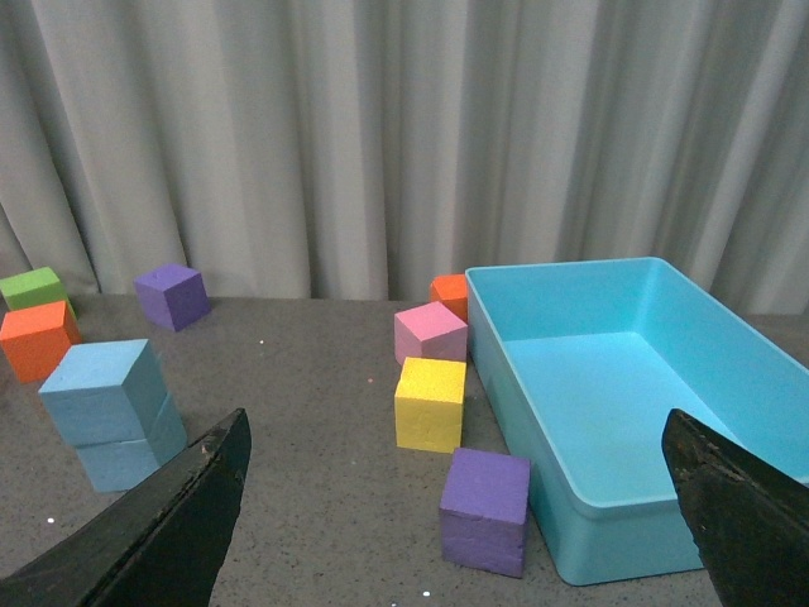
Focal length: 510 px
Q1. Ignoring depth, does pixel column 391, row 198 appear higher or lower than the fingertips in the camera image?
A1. higher

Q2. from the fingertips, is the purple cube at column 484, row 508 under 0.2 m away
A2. nope

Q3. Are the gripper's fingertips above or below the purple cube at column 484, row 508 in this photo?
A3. above

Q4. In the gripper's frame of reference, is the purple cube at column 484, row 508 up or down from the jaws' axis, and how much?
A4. down 0.217 m

